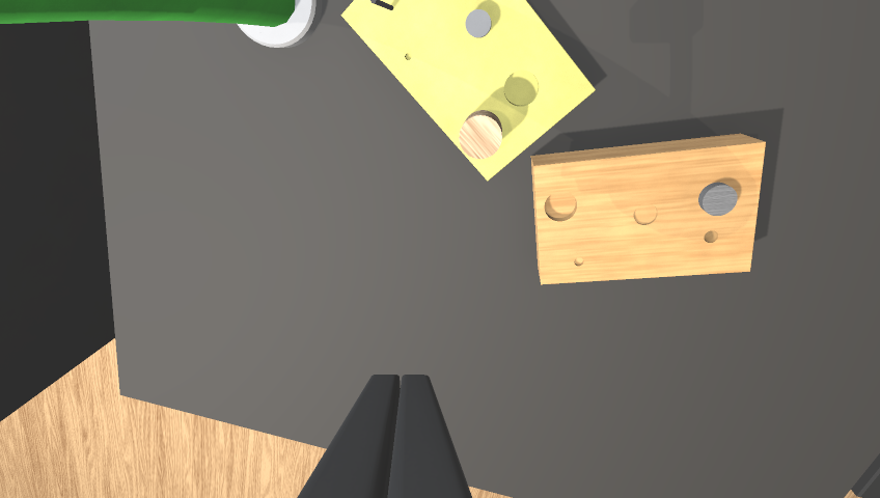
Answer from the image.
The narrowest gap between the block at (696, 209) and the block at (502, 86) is 0.013 m.
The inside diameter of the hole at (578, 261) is 0.010 m.
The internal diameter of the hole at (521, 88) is 0.033 m.
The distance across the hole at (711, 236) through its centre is 0.013 m.
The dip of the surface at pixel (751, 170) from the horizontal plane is 0 deg.
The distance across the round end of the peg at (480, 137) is 0.039 m.
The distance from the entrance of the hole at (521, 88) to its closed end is 0.014 m.
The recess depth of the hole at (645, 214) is 0.003 m.
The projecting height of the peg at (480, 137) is 0.044 m.
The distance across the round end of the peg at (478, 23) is 0.023 m.
